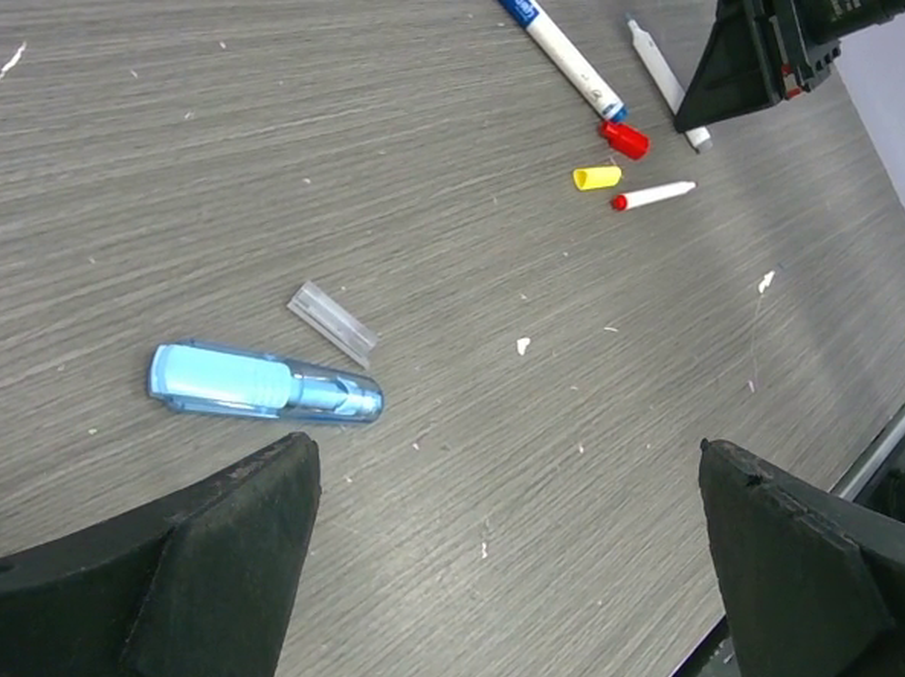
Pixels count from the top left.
Q: left/right distance from the fingertips to the yellow cap located at [592, 179]
Use inches.
A: Right: 1.9 in.
Q: quick check: the white pen located at [669, 87] left or right of the tool tip
A: Right.
Q: How far does the red cap located at [624, 137] sit from the gripper fingertips in inches?
A: 12.7 in.
